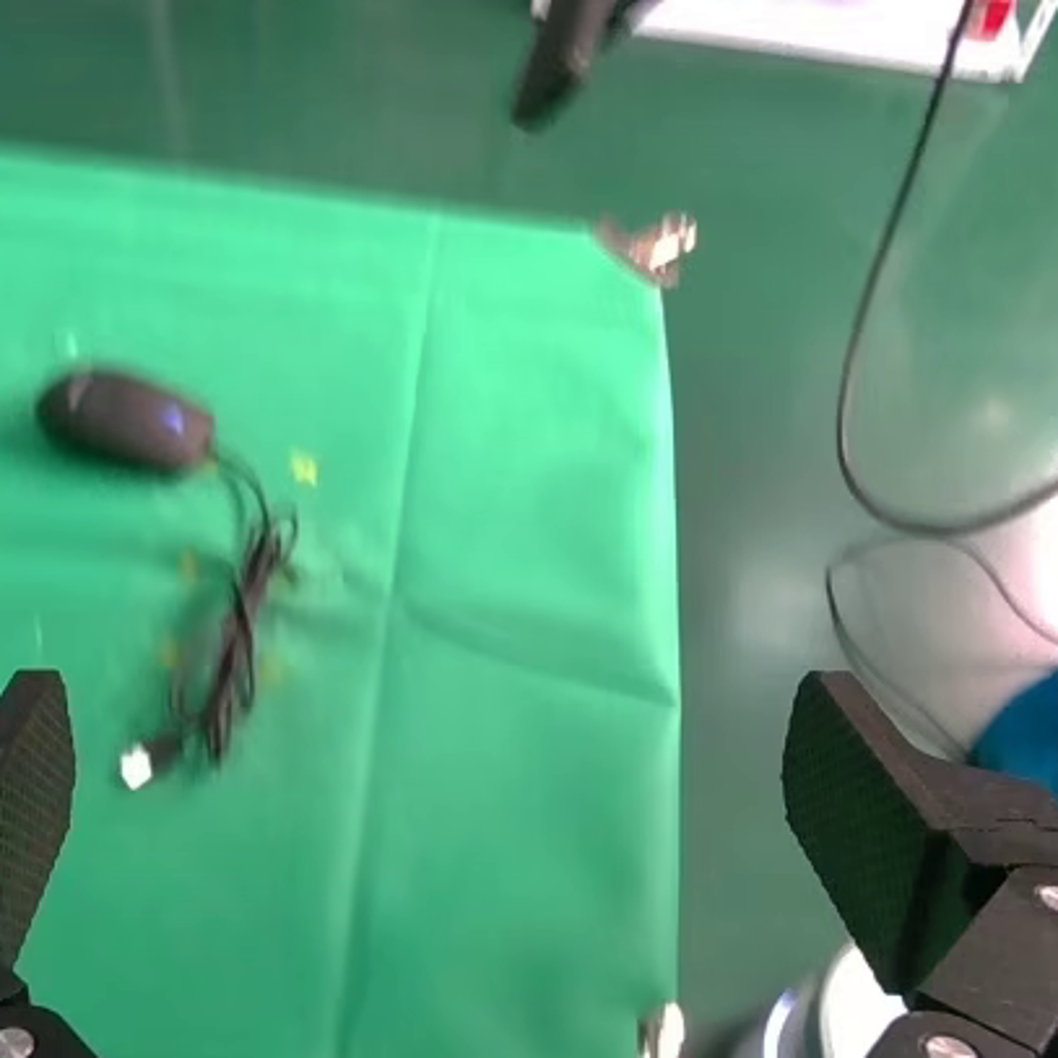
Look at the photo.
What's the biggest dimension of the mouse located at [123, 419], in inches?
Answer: 3.7
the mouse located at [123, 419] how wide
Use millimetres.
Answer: 46
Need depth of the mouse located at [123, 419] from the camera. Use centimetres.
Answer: 60.0
